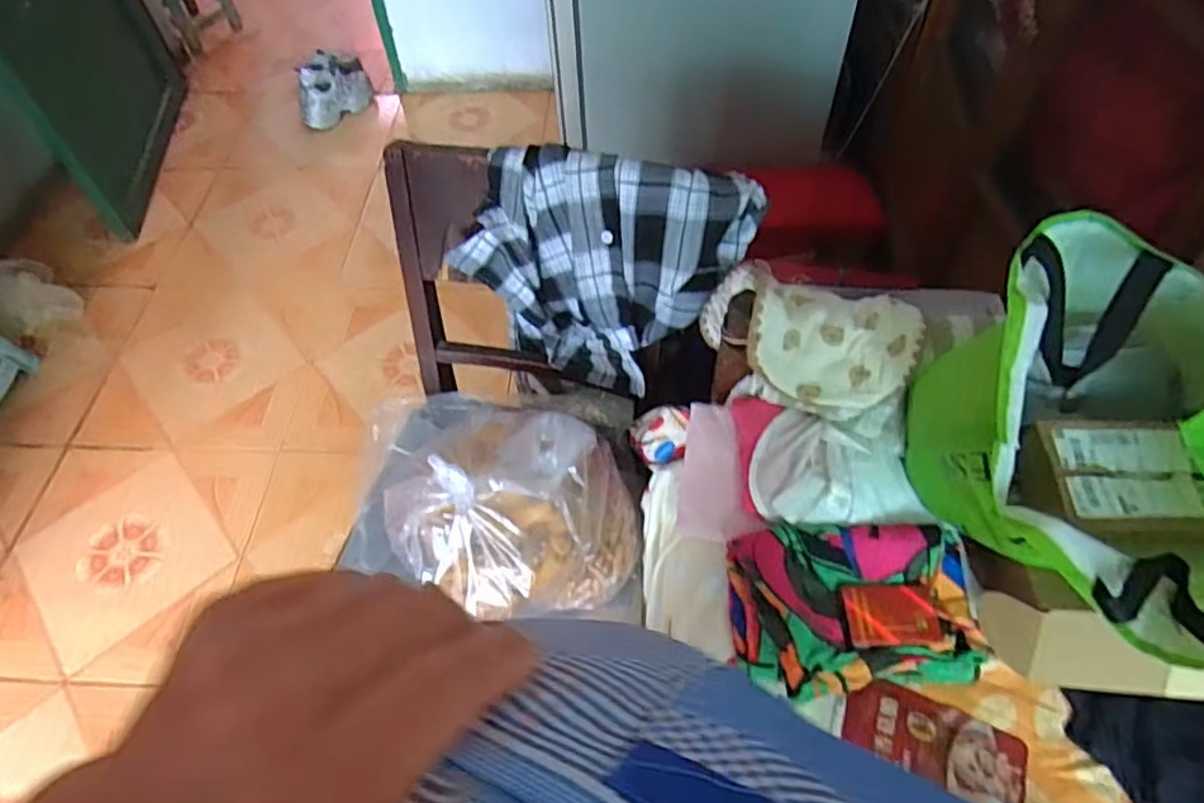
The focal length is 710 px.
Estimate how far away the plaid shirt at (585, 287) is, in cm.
87.1
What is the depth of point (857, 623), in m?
0.660
